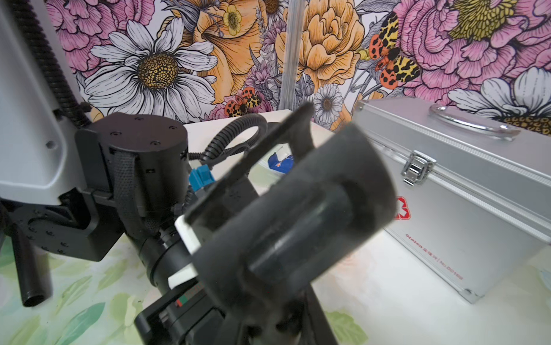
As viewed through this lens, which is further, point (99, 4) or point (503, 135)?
point (99, 4)

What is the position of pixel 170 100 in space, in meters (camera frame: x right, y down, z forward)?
(-0.308, -0.194, 0.587)

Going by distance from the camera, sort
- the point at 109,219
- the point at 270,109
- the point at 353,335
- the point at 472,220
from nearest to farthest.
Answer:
the point at 109,219
the point at 353,335
the point at 472,220
the point at 270,109

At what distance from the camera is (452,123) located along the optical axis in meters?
0.260

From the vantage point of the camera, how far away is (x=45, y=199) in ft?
0.496

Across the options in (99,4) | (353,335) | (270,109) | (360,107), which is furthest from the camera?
(270,109)

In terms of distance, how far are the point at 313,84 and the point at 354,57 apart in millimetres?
167

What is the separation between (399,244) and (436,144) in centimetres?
15.0

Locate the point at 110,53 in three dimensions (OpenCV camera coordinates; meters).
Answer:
(-0.385, -0.257, 0.470)

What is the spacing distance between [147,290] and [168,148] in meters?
0.172

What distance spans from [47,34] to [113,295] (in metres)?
0.228

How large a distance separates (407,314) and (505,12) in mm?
474

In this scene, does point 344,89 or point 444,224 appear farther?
point 344,89

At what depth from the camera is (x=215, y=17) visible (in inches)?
21.88

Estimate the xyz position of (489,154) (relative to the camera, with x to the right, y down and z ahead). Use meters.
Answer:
(0.223, -0.018, 0.210)

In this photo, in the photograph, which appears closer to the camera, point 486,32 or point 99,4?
point 486,32

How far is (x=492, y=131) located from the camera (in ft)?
0.793

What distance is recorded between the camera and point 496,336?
0.220 metres

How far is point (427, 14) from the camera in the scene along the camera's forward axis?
16.63 inches

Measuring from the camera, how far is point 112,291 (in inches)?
8.57

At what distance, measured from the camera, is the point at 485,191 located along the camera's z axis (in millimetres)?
214

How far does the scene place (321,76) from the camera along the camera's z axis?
67.1cm

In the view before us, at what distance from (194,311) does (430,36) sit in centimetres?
59.1
